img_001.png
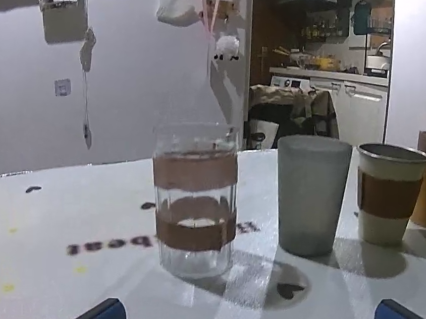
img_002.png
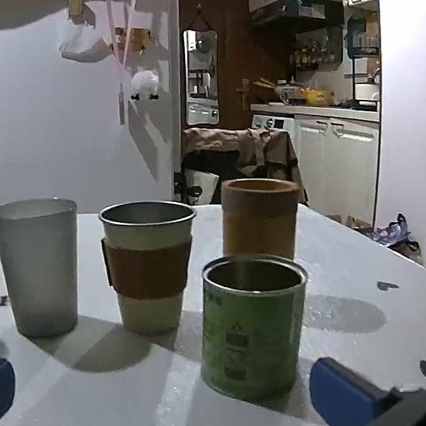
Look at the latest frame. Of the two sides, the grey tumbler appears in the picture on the left.
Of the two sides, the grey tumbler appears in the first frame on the right.
